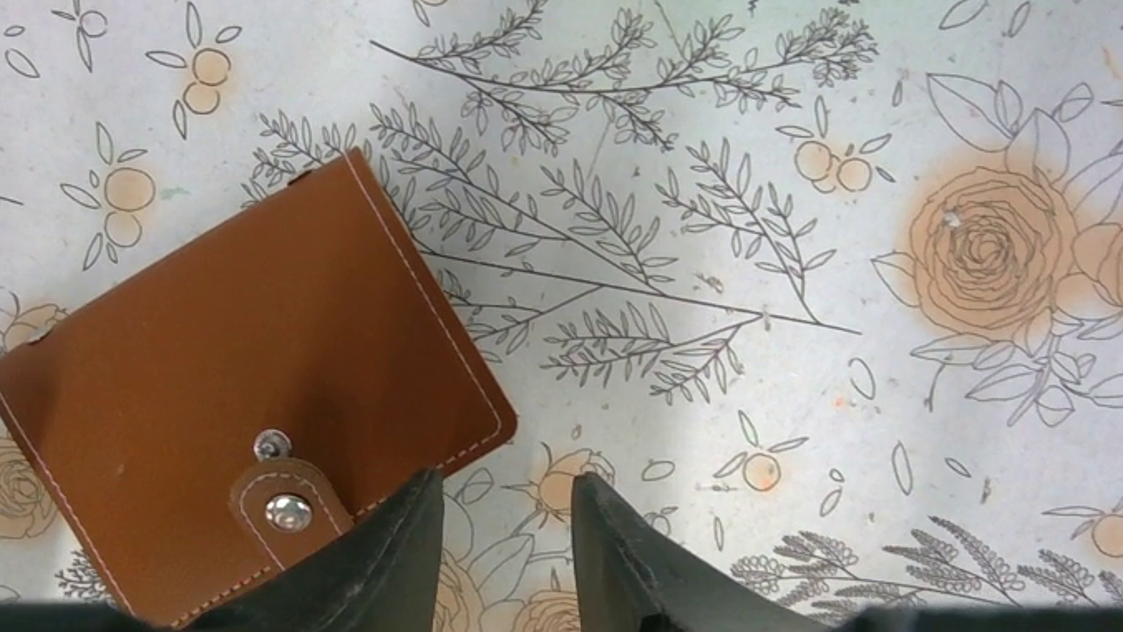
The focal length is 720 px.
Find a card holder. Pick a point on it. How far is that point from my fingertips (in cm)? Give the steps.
Where the fingertips would meet: at (505, 489), depth ≈ 14.9 cm
Card holder: at (284, 330), depth ≈ 15.6 cm
Forward = object depth - fingertip depth = 15.6 - 14.9 = 0.7 cm
Right of the fingertips ≈ -4.8 cm
Down from the fingertips ≈ -3.4 cm
Total distance = √(forward² + right² + down²) = √(0.7² + (-4.8)² + (-3.4)²) = 5.9 cm
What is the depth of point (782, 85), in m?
0.173
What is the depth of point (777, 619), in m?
0.075
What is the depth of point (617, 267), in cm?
17.6
